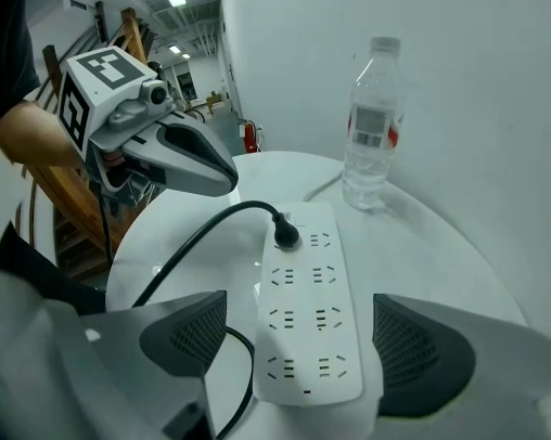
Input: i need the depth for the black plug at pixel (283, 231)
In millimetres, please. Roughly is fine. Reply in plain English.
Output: The depth is 174mm.
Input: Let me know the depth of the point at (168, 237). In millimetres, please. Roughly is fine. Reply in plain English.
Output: Maybe 283mm.
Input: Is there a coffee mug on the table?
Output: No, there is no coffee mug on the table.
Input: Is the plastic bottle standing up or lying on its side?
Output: The bottle is standing upright.
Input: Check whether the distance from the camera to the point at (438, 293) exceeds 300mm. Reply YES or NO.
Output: NO
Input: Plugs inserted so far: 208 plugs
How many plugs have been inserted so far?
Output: 208 plugs
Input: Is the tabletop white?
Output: Yes, the tabletop is white.
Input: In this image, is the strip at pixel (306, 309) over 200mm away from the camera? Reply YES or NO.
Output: NO
